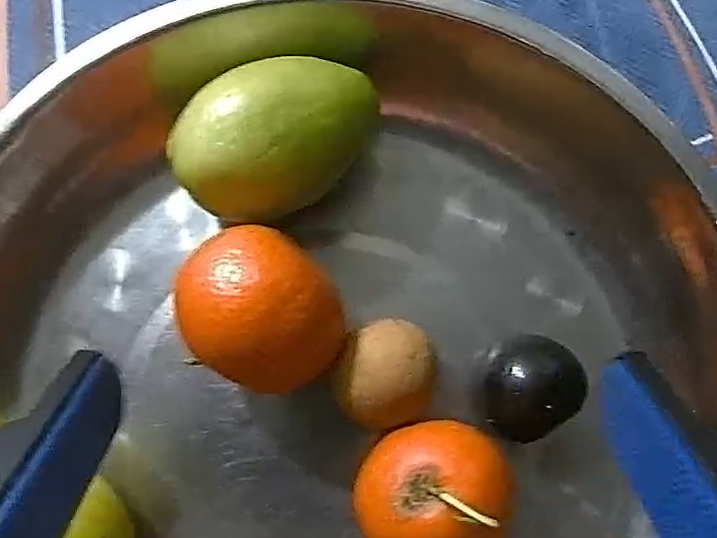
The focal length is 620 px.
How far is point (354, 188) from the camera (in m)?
0.171
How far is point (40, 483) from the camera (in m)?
0.075
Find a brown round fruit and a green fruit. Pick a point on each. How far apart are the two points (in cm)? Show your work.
Brown round fruit: pixel (384, 377), depth ~ 13.4 cm
Green fruit: pixel (271, 133), depth ~ 14.1 cm
Difference across the image ~ 6.1 cm
Depth difference = 14.1 - 13.4 = 0.7 cm
Straight-line distance = sqrt(difference across the image**2 + depth difference**2) = sqrt(6.1**2 + 0.7**2) = 6.1 cm
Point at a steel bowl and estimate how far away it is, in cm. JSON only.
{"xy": [522, 191], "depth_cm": 16.6}
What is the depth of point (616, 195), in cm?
15.3
